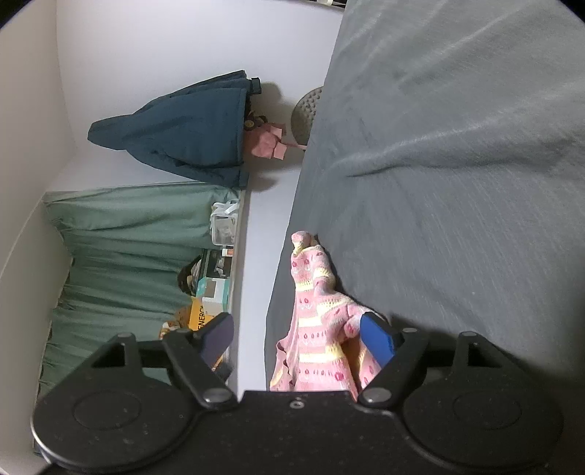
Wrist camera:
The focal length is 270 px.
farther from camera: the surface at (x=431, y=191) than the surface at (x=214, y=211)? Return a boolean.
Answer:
false
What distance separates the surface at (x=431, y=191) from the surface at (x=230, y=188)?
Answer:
about 1.33 m
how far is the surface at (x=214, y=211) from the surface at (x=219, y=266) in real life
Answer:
about 0.32 m
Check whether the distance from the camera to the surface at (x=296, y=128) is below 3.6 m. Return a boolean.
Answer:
true
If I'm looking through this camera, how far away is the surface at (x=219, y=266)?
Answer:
about 1.47 m
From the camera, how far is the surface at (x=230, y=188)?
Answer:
about 1.35 m
